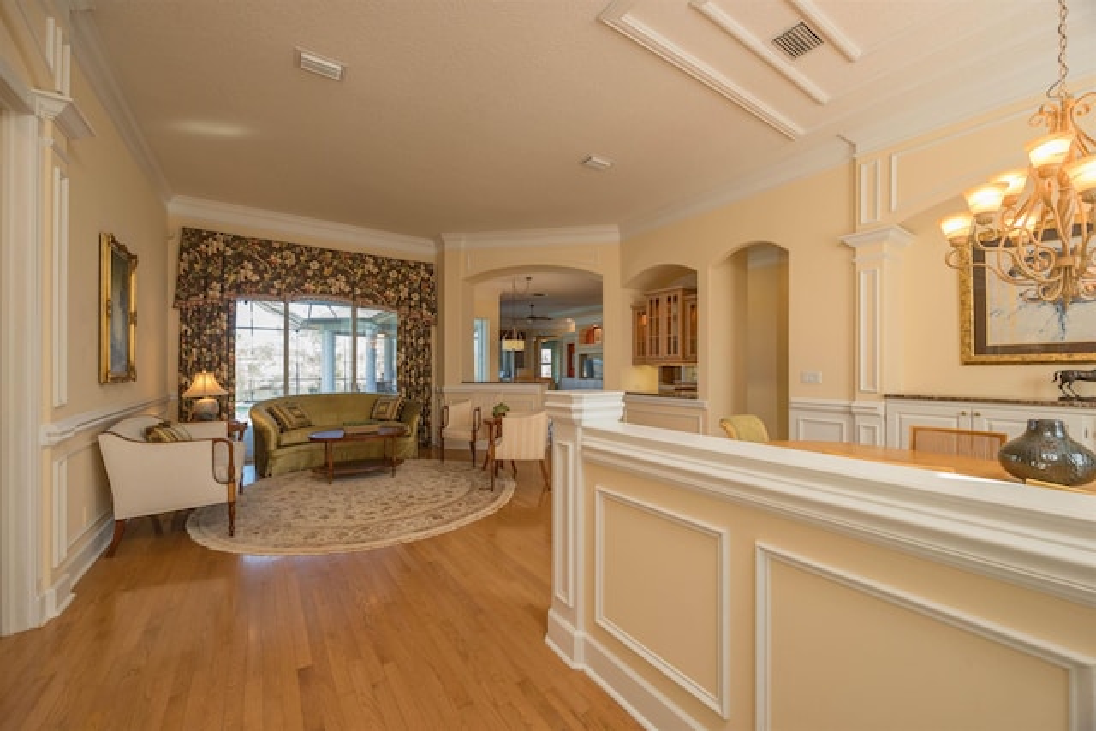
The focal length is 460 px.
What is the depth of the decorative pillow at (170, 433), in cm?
326.9
